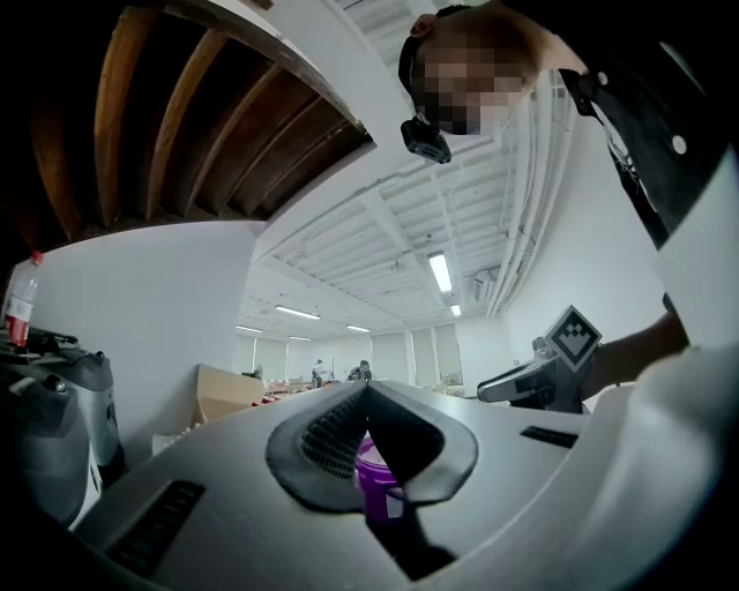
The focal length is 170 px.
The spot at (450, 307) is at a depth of 4.008 m.
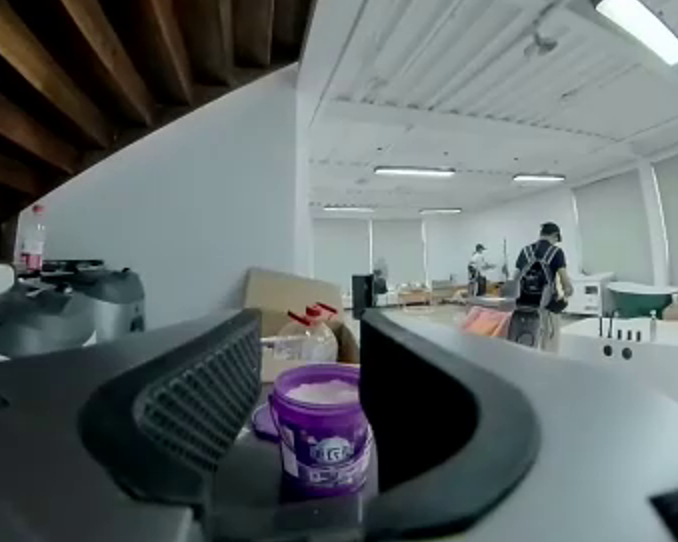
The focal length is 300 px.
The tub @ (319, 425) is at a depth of 0.431 m.
